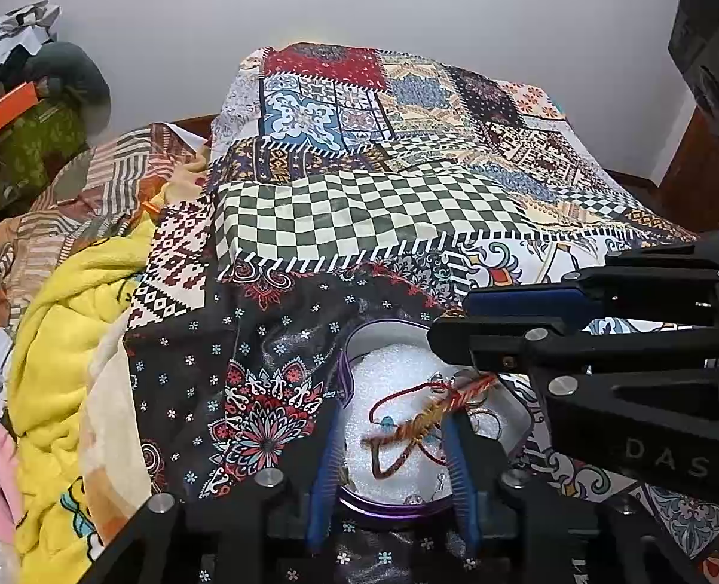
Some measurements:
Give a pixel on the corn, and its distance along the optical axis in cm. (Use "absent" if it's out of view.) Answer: absent
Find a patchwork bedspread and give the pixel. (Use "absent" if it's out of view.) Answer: (x=369, y=219)
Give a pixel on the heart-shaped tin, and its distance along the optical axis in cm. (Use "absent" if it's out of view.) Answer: (x=393, y=508), 12.8 centimetres
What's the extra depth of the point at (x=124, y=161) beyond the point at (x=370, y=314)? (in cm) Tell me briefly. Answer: Something like 52.2 centimetres.
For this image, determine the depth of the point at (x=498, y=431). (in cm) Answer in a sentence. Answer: Its depth is about 15.8 centimetres.
